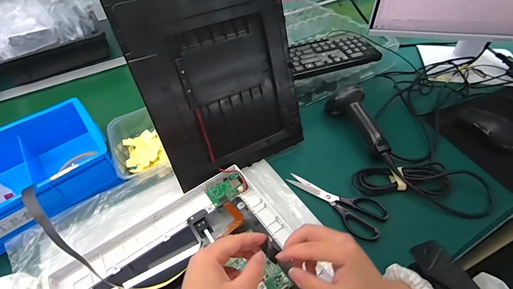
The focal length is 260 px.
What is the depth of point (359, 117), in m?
0.48
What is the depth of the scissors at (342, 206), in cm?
43.7
